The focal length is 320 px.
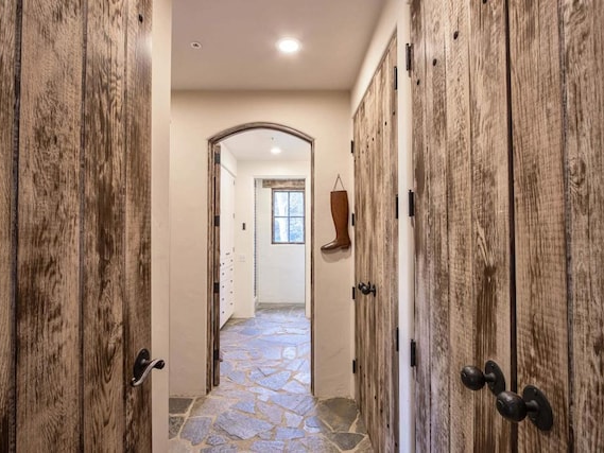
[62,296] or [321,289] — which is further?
[321,289]

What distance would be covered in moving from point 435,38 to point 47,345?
1.33m

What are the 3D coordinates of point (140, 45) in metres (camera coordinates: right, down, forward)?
(-0.48, -0.54, 0.96)

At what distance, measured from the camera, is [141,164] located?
98cm

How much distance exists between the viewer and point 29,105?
553 millimetres

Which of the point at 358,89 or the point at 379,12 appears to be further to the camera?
the point at 358,89

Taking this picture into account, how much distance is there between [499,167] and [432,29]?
2.14 ft

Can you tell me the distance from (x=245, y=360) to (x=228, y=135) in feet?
7.78

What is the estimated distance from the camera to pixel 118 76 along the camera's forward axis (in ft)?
2.75

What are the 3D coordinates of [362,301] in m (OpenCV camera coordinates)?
(0.45, 0.56, 2.40)

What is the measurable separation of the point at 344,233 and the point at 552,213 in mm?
2136

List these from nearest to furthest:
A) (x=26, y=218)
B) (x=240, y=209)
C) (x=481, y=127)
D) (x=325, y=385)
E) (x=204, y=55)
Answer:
(x=26, y=218), (x=481, y=127), (x=204, y=55), (x=325, y=385), (x=240, y=209)

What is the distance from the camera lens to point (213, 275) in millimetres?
2927

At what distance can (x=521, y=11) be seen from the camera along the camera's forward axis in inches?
25.6

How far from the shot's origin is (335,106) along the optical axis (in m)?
2.84

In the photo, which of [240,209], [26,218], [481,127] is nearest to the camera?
[26,218]

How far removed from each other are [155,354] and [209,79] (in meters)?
2.19

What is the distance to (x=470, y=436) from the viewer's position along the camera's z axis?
2.78ft

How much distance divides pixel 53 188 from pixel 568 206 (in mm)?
930

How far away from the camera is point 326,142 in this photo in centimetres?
283

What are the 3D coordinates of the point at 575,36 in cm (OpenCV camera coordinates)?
(45, -31, 53)

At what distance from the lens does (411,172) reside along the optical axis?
133 cm

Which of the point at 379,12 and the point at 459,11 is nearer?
the point at 459,11
